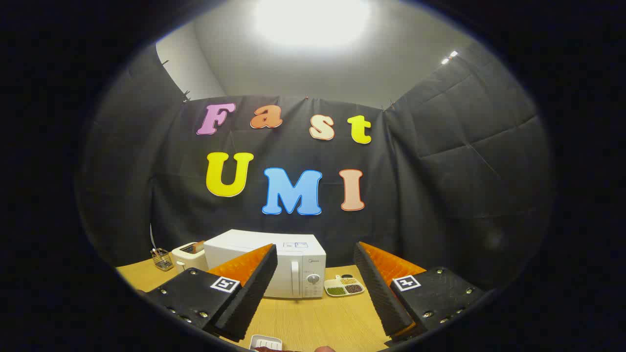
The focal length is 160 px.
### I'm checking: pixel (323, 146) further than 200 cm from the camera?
nope

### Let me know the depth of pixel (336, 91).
214.4 cm.

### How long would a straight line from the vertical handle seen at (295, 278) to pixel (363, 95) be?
Best guess: 273.3 cm.

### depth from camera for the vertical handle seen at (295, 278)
I'd estimate 40.2 cm.

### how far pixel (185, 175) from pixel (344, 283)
They're about 113.0 cm apart.

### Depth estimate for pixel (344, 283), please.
Maybe 52.6 cm.

